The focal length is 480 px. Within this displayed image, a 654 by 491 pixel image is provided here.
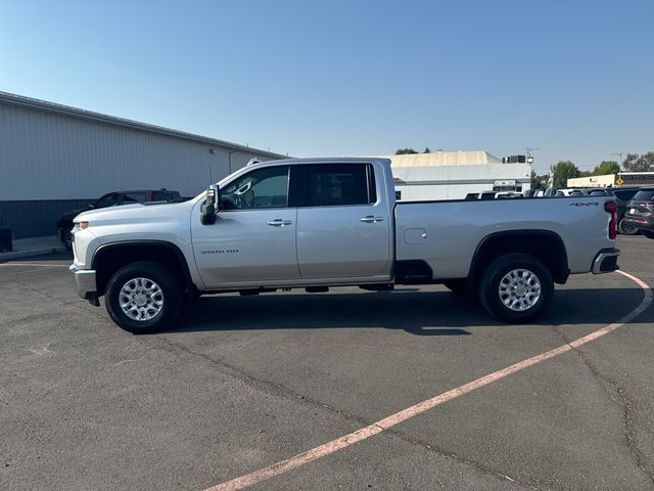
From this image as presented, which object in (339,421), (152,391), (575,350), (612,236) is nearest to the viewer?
(339,421)

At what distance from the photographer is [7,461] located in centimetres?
319

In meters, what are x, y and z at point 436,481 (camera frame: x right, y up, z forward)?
(0.66, -1.42, 2.88)

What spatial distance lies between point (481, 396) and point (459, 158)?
204 feet

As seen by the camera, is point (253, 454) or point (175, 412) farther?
point (175, 412)

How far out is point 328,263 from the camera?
5945 millimetres

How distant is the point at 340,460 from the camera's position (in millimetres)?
3115

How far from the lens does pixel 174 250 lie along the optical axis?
5.84 metres

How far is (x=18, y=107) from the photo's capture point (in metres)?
17.0

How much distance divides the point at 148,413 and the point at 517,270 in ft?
14.9

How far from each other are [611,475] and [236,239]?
14.2 feet

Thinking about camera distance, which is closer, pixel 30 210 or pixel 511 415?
pixel 511 415

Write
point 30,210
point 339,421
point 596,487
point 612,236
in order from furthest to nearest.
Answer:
point 30,210
point 612,236
point 339,421
point 596,487

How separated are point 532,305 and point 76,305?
688 centimetres

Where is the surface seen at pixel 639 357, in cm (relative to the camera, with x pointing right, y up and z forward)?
(321, -115, 491)

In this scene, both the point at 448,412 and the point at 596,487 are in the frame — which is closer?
the point at 596,487

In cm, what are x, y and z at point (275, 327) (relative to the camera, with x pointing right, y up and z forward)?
(-67, -106, 617)

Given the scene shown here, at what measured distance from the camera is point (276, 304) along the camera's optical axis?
7527 millimetres

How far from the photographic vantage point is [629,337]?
559 cm

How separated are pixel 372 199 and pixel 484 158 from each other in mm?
58654

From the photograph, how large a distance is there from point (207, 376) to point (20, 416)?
4.99 ft

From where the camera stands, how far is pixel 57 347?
18.3 feet

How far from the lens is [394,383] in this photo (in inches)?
171
